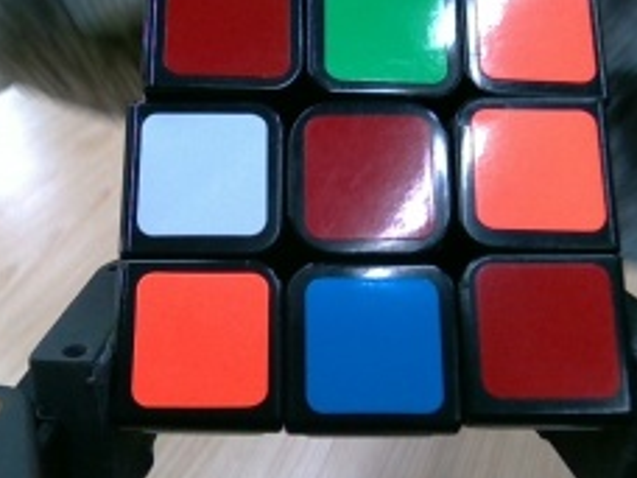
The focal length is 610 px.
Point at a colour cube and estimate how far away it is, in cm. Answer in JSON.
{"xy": [367, 250], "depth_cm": 7.7}
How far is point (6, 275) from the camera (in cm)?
33.1
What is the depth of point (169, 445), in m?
0.228
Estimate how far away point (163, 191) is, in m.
0.078
